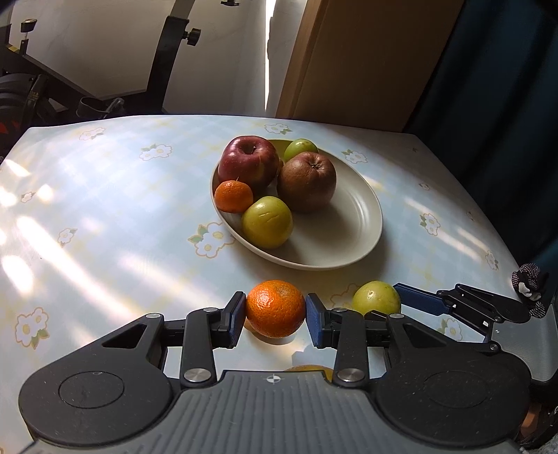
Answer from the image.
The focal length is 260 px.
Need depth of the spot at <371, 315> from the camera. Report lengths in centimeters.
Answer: From where the picture was taken, the spot at <371, 315> is about 19.5 centimeters away.
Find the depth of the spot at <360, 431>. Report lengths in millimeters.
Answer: In this image, the depth of the spot at <360, 431> is roughly 41 millimeters.
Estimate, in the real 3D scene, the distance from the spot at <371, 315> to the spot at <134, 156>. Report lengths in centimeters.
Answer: As the crow flies, the spot at <371, 315> to the spot at <134, 156> is 33.0 centimeters.
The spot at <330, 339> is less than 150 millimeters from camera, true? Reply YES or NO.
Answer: YES
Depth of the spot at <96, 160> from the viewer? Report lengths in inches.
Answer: The spot at <96, 160> sits 11.1 inches from the camera.
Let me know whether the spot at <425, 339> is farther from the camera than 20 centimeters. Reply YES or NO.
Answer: NO
